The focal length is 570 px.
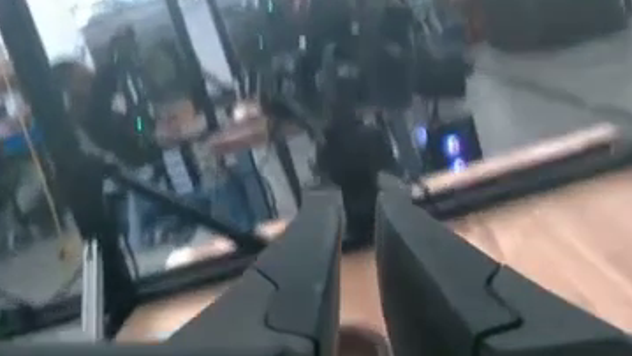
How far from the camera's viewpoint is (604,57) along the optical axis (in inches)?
183.46

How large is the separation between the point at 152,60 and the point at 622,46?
150.75 inches

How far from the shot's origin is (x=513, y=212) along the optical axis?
0.727 metres

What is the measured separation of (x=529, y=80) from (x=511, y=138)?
1.298 meters

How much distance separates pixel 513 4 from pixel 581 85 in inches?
34.28

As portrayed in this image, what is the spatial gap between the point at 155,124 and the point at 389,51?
2.332 meters

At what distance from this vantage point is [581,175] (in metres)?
0.747

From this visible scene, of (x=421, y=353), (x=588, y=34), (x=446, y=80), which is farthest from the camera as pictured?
(x=588, y=34)

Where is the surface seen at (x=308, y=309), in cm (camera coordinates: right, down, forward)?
(-0.1, 1.5, 6.5)

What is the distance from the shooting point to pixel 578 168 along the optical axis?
0.750 m

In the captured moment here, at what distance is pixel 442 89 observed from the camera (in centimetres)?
57.6

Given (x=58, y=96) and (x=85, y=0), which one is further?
(x=85, y=0)

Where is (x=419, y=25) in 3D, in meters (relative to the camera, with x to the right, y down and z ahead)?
(0.114, -0.168, 0.616)

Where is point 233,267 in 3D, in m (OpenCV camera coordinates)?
(-0.115, 0.122, 0.808)

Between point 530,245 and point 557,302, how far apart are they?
60.4 cm

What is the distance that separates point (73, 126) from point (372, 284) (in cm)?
44.1

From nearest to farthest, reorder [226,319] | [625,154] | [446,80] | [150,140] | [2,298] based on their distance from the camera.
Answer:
[226,319]
[446,80]
[625,154]
[2,298]
[150,140]

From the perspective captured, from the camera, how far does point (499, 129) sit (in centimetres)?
386.1

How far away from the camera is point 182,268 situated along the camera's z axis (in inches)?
33.77

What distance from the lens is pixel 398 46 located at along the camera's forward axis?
1.930 feet

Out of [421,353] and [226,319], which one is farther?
[421,353]

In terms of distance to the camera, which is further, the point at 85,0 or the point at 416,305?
the point at 85,0

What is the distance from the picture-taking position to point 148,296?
0.830 meters
